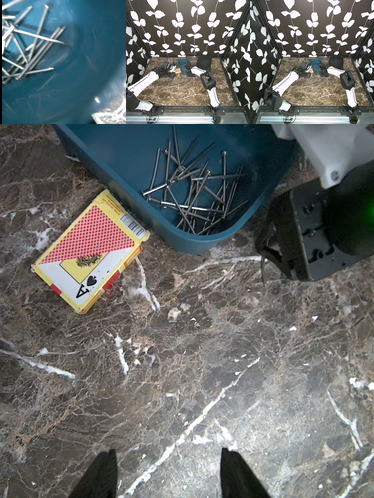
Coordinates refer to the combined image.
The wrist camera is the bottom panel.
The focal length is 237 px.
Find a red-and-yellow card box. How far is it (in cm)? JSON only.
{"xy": [90, 251], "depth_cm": 24.3}
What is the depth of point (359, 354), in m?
0.273
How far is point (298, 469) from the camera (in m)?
0.260
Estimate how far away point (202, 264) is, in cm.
26.8
